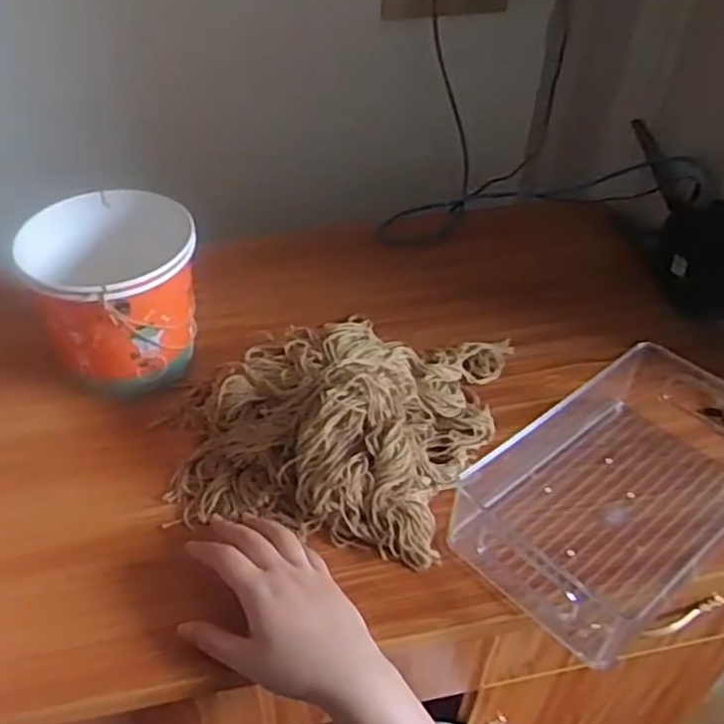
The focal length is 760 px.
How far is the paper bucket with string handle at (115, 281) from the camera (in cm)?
72.7
